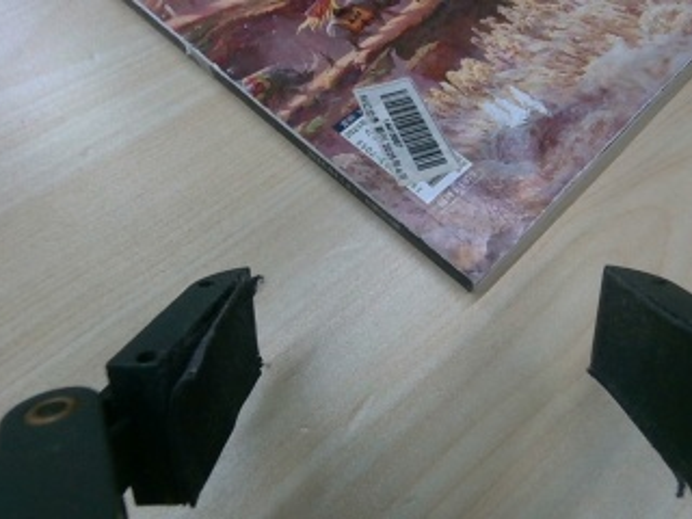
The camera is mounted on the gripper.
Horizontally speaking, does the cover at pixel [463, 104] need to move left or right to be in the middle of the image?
Left
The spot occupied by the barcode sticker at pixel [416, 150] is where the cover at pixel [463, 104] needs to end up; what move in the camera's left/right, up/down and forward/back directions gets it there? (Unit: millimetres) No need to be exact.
Left 15 millimeters, down 16 millimeters and back 9 millimeters
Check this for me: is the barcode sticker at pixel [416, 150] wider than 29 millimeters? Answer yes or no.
No
